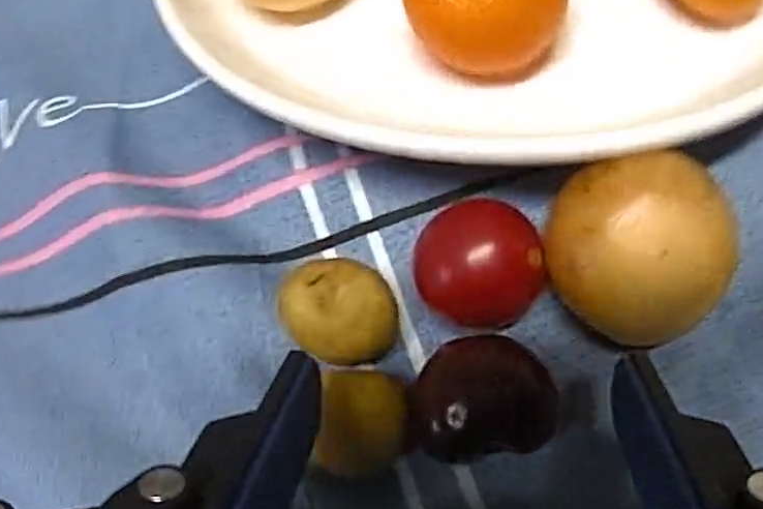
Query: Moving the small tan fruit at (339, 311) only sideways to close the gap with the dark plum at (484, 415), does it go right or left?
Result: Right.
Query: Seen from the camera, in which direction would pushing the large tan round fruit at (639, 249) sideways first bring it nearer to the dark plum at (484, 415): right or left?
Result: Left.
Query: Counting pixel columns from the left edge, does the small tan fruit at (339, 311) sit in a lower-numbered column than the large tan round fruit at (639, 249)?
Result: Yes.
